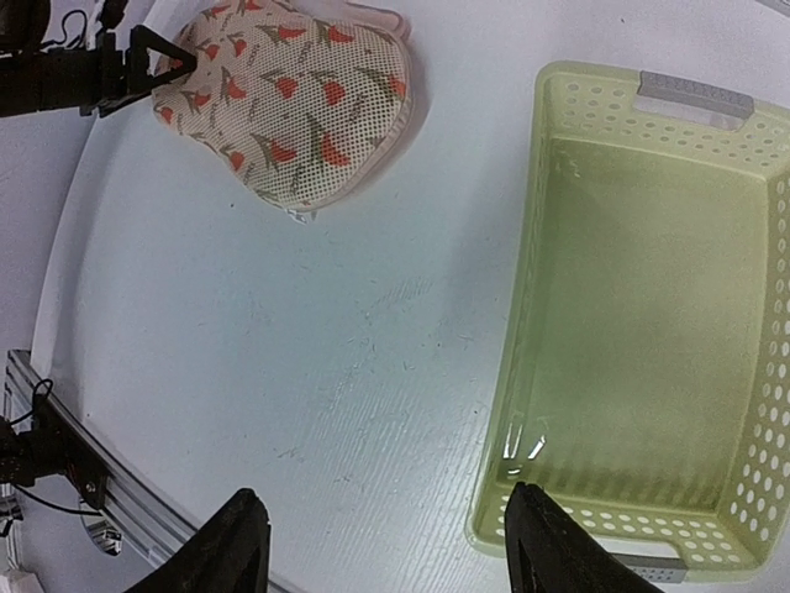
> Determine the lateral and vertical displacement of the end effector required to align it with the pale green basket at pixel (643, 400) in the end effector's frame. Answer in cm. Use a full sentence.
To center the pale green basket at pixel (643, 400) on the tool axis, the gripper moves 18.4 cm right and 9.3 cm down.
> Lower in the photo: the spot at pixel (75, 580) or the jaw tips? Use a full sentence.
In the photo, the spot at pixel (75, 580) appears lower than the jaw tips.
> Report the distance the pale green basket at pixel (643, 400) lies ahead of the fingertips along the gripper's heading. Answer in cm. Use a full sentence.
The along-axis distance from the fingertips to the pale green basket at pixel (643, 400) works out to 14.0 cm.
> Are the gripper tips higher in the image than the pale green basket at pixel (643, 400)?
No.
